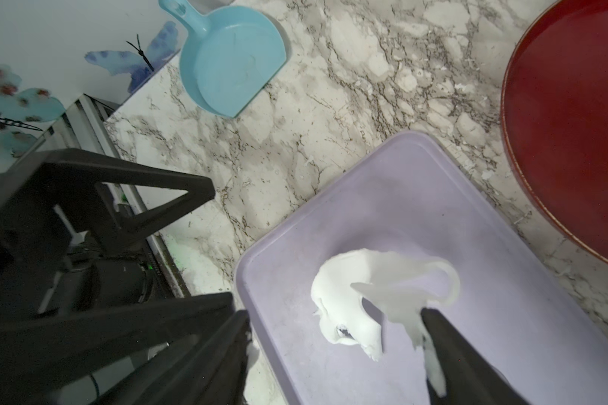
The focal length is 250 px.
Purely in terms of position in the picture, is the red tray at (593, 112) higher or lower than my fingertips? higher
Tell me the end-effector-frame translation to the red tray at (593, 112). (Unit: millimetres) right 271, then up 34, then forward 202
